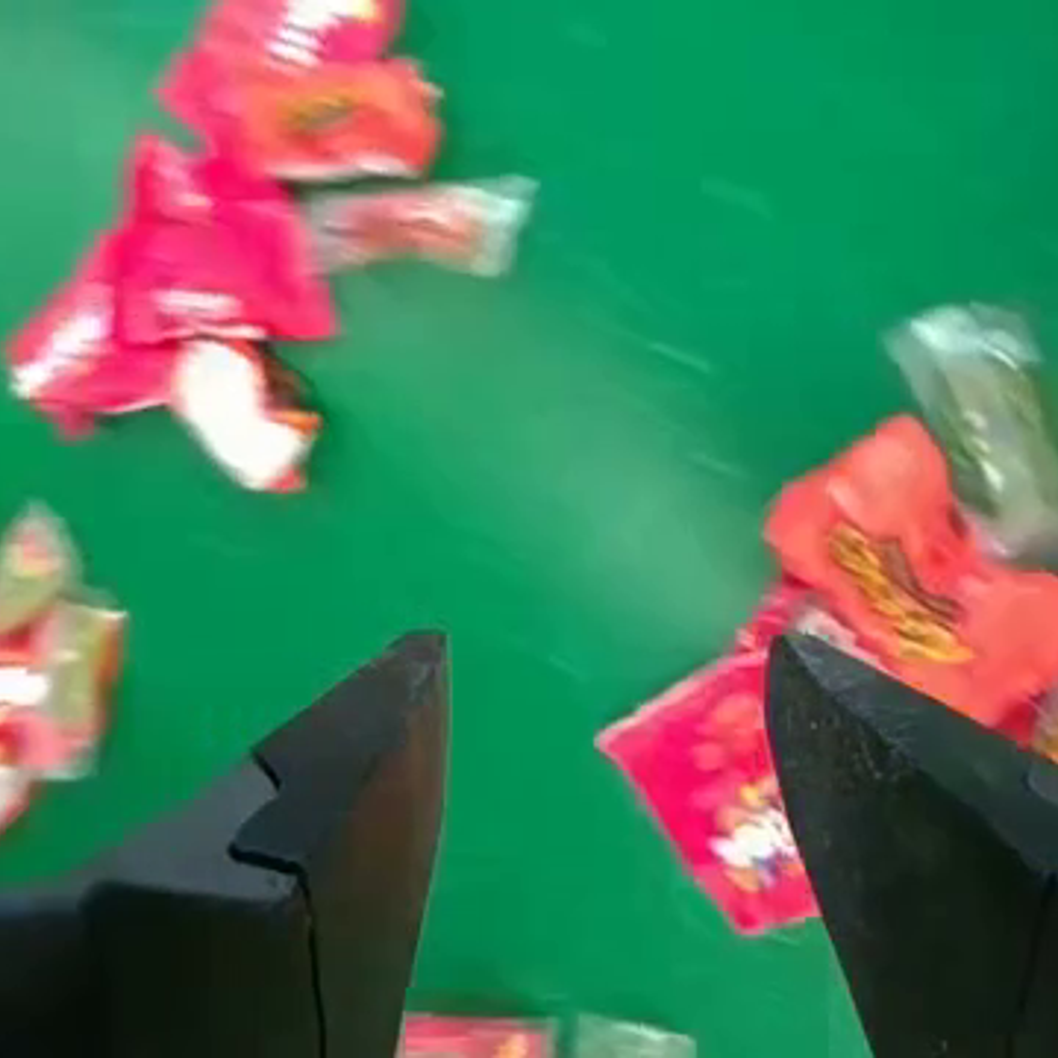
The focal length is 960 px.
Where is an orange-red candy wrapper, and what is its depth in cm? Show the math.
Location: (968, 621)
Endpoints: (824, 468), (1040, 693)
Apparent span = √((1040 − 824)² + (693 − 468)²) = 312 px
Actual span ≈ 7.9 cm
Distance from the camera = focal length × actual span ÷ apparent span = 960 × 7.9 ÷ 312 = 24.3 cm
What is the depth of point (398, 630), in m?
0.327
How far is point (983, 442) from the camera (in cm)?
25.0
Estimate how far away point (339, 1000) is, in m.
0.067
